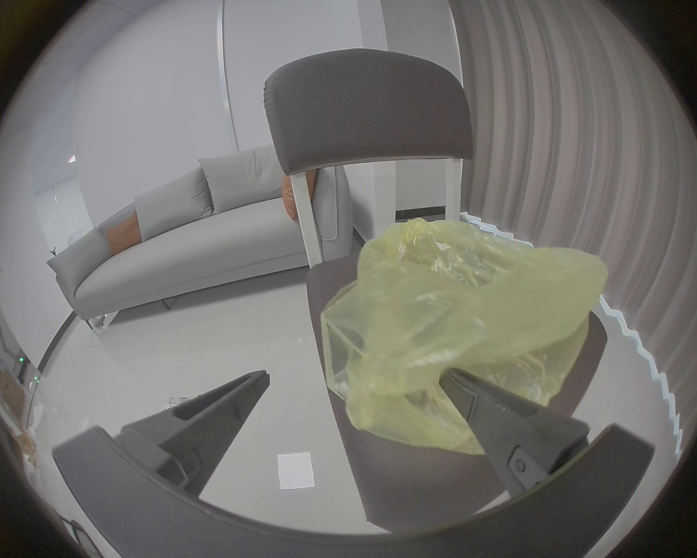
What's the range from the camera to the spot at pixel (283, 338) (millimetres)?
About 747 millimetres
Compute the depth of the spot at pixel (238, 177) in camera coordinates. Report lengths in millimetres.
About 1029 millimetres
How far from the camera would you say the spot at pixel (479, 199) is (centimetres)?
About 148.6 centimetres
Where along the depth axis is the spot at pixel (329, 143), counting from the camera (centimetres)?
About 24.8 centimetres
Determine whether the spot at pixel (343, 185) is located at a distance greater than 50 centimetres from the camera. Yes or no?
Yes
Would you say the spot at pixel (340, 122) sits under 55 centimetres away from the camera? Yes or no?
Yes
